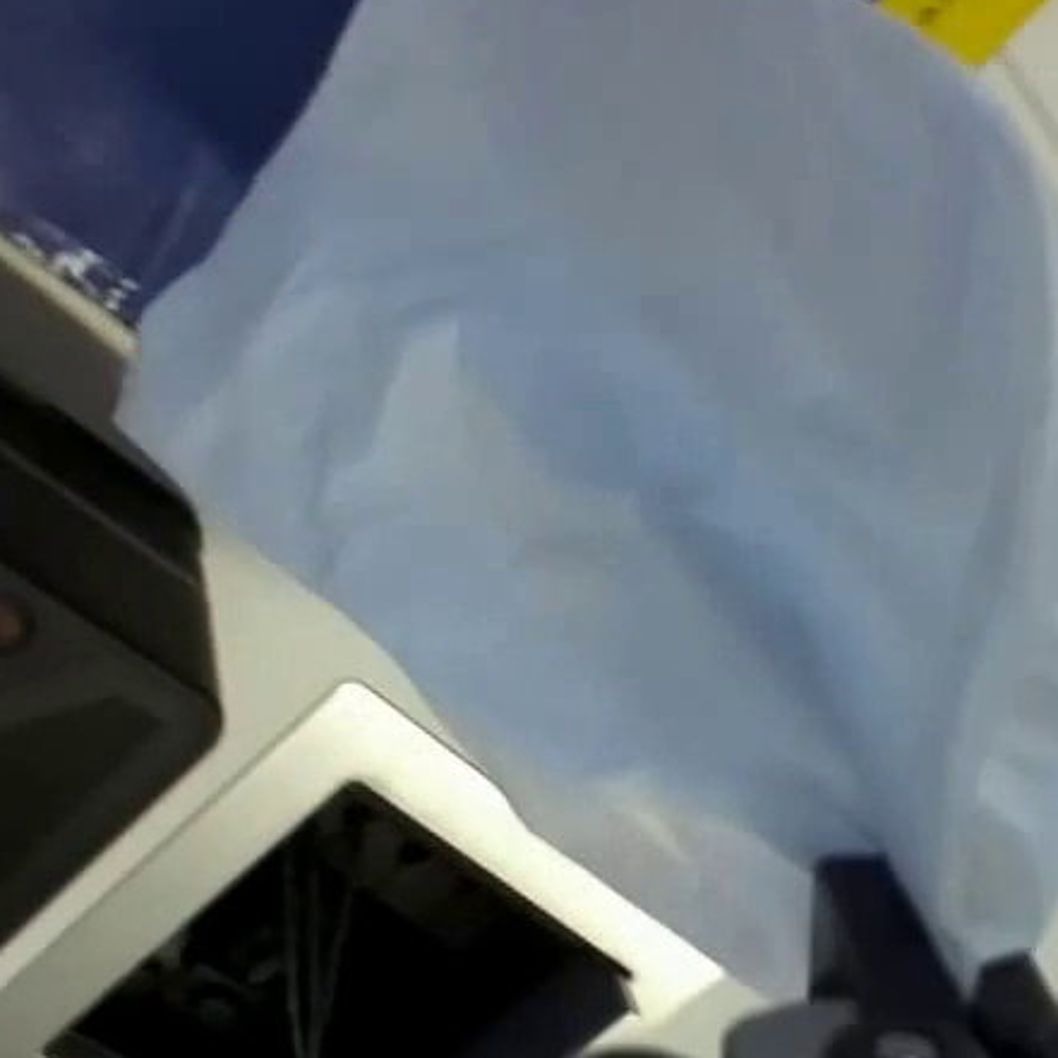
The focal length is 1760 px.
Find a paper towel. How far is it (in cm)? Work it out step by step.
Location: (684, 389)
Edges: (461, 738), (999, 106)
Span in pixels = sqrt((999 - 461)**2 + (738 - 106)**2) = 830 px
True span ~ 7.2 cm
Depth = focal length * true span / span in pixels = 1760 * 7.2 / 830 = 15.3 cm
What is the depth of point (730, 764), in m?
0.163
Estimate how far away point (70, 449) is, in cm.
34.3
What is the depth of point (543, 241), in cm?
15.5
